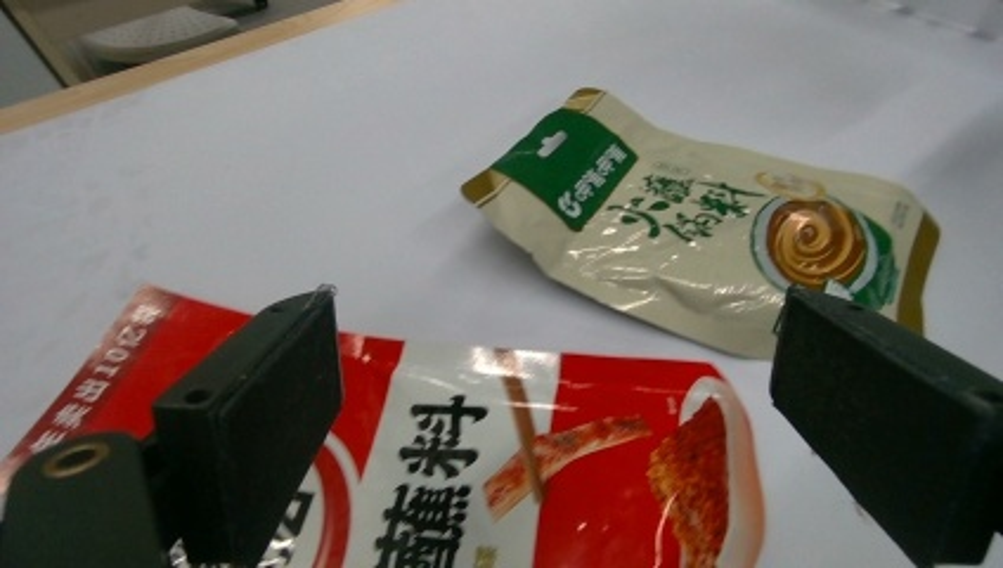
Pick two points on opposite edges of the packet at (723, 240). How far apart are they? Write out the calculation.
Physical span ≈ 17.7 cm
Endpoints: (491, 166), (919, 303)
Apparent span = √((919 − 491)² + (303 − 166)²) = 449 px
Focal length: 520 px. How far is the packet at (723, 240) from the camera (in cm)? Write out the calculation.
Distance from the camera = focal length × physical span / apparent span = 520 × 17.7 / 449 = 20.5 cm
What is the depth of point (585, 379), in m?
0.170
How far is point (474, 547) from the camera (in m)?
0.139
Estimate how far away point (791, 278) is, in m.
0.187
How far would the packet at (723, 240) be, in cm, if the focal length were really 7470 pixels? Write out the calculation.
Distance from the camera = focal length × physical span / apparent span = 7470 × 17.7 / 449 = 294.5 cm
